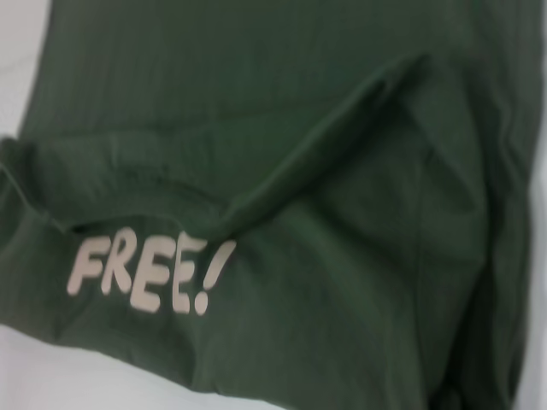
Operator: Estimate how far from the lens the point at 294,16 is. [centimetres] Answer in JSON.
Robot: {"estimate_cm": 36.5}
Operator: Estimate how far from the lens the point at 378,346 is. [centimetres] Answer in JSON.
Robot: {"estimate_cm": 25.8}
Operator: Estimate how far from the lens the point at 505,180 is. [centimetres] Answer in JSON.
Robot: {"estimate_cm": 24.9}
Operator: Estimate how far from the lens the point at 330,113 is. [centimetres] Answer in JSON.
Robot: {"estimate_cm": 31.2}
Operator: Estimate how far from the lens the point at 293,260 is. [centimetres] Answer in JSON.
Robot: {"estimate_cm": 30.5}
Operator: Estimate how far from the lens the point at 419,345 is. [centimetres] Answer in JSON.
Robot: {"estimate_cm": 24.7}
